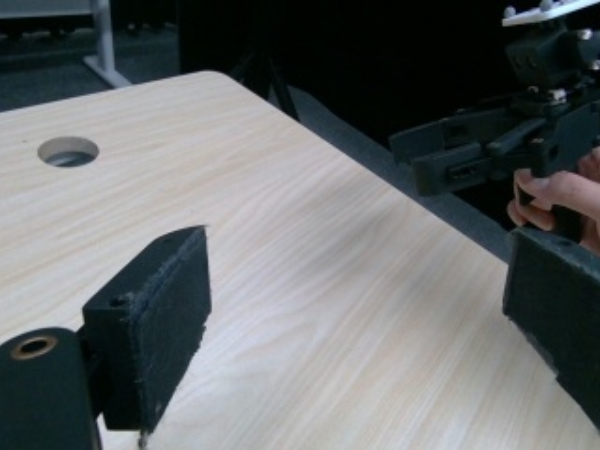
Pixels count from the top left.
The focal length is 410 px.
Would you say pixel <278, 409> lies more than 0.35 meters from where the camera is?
no

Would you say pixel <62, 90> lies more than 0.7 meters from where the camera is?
yes

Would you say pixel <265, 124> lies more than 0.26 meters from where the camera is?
yes

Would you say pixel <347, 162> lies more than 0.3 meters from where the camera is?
yes

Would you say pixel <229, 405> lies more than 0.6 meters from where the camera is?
no

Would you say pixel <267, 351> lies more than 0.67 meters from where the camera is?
no

